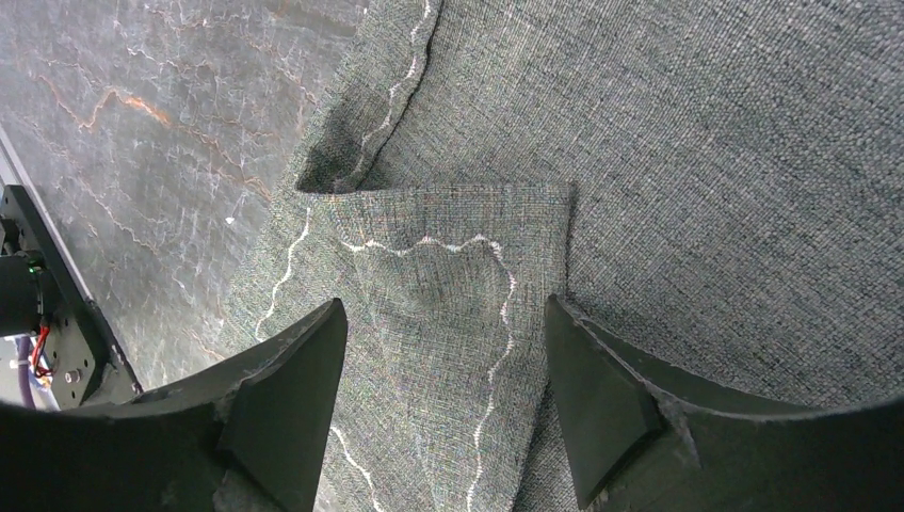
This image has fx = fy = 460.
How far to the side of the end effector does the cloth at column 710, row 109 lie?
Answer: Looks like 7.4 cm right.
By how much should the gripper move forward to bring its tips level with the pale stitching at column 428, row 240?
Answer: Around 2.3 cm forward.
what sideways move puts the gripper in line with the pale stitching at column 428, row 240?
Answer: I'd say 0.6 cm left.
How far ahead along the tool axis is the cloth at column 710, row 109 from the TCP?
Answer: Something like 3.0 cm.
